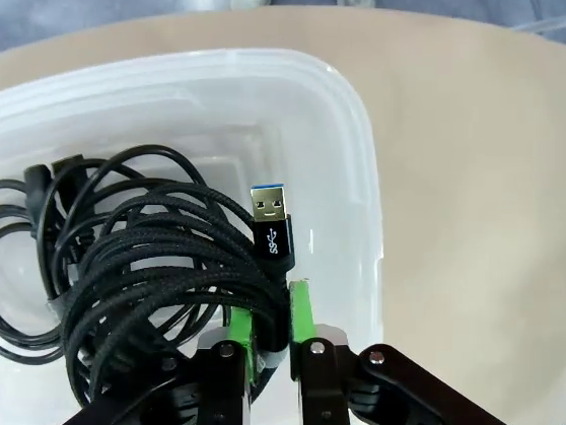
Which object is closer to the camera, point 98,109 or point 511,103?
point 98,109

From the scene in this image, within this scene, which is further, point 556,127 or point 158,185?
point 556,127

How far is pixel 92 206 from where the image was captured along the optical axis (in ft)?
0.639

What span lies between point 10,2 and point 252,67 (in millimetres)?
1319

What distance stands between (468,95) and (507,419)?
427 mm

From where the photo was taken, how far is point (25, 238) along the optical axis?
0.219 meters

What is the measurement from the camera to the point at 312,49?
23.8 centimetres

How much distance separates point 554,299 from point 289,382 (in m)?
0.317

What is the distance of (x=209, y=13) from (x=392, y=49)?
134 millimetres

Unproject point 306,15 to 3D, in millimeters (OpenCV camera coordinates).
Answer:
(17, -137, 232)

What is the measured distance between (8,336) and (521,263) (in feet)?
1.501

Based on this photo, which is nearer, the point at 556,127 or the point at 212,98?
the point at 212,98

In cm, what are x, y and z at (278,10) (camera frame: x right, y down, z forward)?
(-0.3, -13.9, 22.8)

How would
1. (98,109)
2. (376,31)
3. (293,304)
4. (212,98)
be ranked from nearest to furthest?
(293,304)
(98,109)
(212,98)
(376,31)

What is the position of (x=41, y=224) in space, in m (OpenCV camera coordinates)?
(-0.132, 0.007, 0.172)

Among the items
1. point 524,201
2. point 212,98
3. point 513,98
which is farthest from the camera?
point 524,201

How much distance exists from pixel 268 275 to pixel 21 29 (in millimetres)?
1271

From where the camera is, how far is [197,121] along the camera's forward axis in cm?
22.0

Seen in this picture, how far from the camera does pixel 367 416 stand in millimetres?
103

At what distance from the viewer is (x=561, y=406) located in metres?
0.413

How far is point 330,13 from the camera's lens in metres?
0.234

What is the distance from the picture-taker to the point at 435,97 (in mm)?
260

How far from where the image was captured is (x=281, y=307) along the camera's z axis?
138mm
